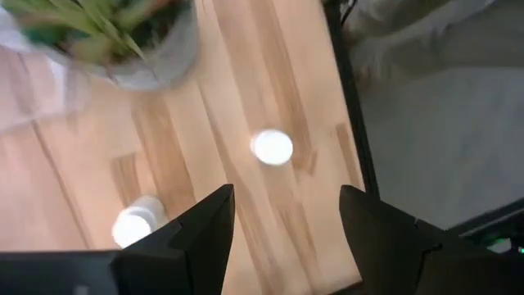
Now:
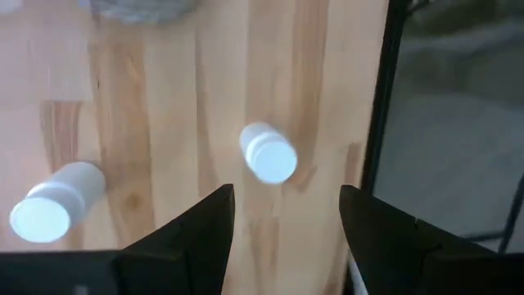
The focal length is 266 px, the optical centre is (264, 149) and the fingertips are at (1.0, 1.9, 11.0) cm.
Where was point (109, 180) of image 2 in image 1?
[165, 205]
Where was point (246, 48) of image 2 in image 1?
[235, 82]
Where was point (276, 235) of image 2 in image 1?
[304, 218]
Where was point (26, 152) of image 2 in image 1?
[103, 198]
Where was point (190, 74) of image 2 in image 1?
[202, 112]
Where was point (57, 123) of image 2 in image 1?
[122, 173]
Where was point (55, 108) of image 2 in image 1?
[119, 163]
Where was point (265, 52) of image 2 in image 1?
[249, 80]
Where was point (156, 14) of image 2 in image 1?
[169, 80]
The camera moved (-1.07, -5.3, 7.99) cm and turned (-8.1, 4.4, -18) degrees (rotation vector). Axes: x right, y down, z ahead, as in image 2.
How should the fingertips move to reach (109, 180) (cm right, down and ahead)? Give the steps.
In image 1: (165, 205)
Lens distortion: small
Corrected for the turn = (165, 205) rotated by (8.1, -4.4, 18) degrees = (136, 131)
Disparity in y = 131 - 180 = -49 px
Pixels from centre = 131 - 149 = -18 px
Depth = (focal length * move down - pixels from centre * move ahead) / disparity = (266 * (-5.3) - (-18) * 7.99) / (-49) = (-1409.8 - (-143.82)) / (-49) = -1265.98 / (-49) = 25.8 cm
Right of the camera = (x - centre x) * depth / focal length = (109 - 264) * 25.8 / 266 = -15.0 cm
Down from the camera = (y - centre y) * depth / focal length = (180 - 149) * 25.8 / 266 = 3.0 cm
Offset = (right, down, depth) - fingertips = (-15.0, 3.0, 25.8) - (1.0, 1.9, 11.0) = (-16.0, 1.1, 14.8) cm
Between the fingers? no
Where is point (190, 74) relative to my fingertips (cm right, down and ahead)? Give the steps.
In image 1: (202, 112)
Lens distortion: small
Corrected for the turn = (202, 112) rotated by (8.1, -4.4, 18) degrees = (199, 50)
Disparity in y = 50 - 74 = -24 px
Pixels from centre = 50 - 149 = -99 px
Depth = (focal length * move down - pixels from centre * move ahead) / disparity = (266 * (-5.3) - (-99) * 7.99) / (-24) = (-1409.8 - (-791.01)) / (-24) = -618.79 / (-24) = 25.8 cm
Right of the camera = (x - centre x) * depth / focal length = (190 - 264) * 25.8 / 266 = -7.2 cm
Down from the camera = (y - centre y) * depth / focal length = (74 - 149) * 25.8 / 266 = -7.3 cm
Offset = (right, down, depth) - fingertips = (-7.2, -7.3, 25.8) - (1.0, 1.9, 11.0) = (-8.2, -9.2, 14.8) cm
Between the fingers? no
